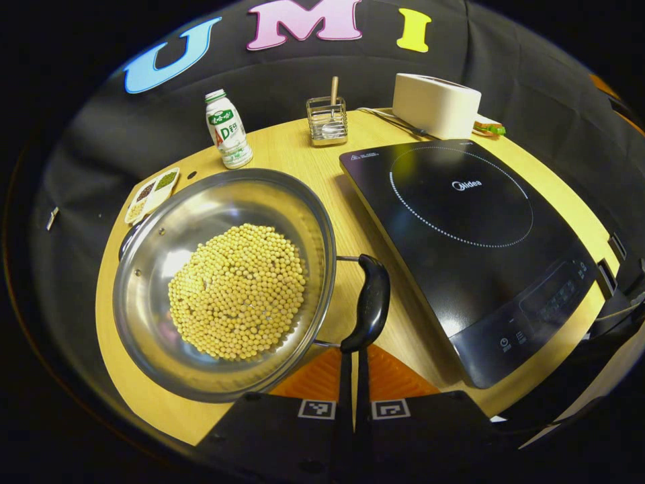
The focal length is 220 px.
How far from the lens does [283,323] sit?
19.5cm

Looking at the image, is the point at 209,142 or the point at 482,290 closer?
the point at 482,290

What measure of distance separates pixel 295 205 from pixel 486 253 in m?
0.207

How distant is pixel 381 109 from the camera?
529mm

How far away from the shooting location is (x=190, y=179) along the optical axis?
0.419m

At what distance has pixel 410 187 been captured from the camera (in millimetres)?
222

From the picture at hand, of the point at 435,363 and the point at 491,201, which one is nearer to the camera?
the point at 435,363

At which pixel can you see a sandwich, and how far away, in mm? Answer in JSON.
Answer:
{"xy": [490, 126], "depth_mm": 347}

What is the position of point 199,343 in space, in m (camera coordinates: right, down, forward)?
(-0.142, 0.124, 0.185)

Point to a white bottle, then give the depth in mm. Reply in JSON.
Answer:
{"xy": [228, 130], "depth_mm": 329}

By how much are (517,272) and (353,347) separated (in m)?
0.174

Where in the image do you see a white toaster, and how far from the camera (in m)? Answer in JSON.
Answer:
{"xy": [436, 103], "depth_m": 0.302}

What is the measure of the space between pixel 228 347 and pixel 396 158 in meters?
0.325

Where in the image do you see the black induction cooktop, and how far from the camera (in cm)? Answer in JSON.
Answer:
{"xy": [467, 221], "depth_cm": 18.3}

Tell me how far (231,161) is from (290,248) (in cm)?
28.7

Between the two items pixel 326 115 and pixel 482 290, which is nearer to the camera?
pixel 482 290

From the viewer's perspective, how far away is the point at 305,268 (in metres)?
0.224

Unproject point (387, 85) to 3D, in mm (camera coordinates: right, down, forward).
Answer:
(210, -664, 568)

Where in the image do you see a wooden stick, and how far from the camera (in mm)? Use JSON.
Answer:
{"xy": [334, 91], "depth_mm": 357}

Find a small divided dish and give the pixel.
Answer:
[153,194]

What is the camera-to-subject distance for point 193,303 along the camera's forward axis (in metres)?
0.218

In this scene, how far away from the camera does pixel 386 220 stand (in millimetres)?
201

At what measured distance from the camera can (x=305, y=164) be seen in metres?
0.372
